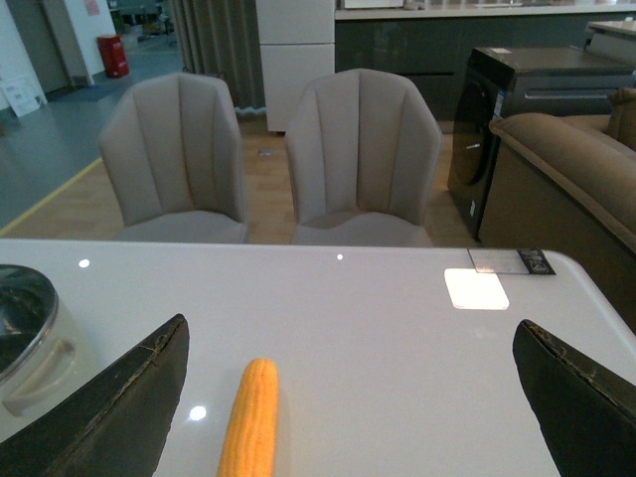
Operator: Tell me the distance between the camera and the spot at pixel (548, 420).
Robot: Approx. 8.5 cm.
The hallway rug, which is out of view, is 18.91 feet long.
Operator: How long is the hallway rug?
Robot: 18.91 feet
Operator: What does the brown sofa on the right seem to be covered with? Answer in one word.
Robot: Fabric
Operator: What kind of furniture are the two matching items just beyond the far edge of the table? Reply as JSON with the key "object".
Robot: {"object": "chairs"}
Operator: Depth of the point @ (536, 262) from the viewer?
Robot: Approx. 68.8 cm.
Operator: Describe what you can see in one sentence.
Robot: My dark gripper fingers are over a pale table with a long orange object on it, with two pale chairs behind the table and a brown sofa to the right.
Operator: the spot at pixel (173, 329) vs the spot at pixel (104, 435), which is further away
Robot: The spot at pixel (173, 329).
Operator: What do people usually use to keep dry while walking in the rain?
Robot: An umbrella or raincoat
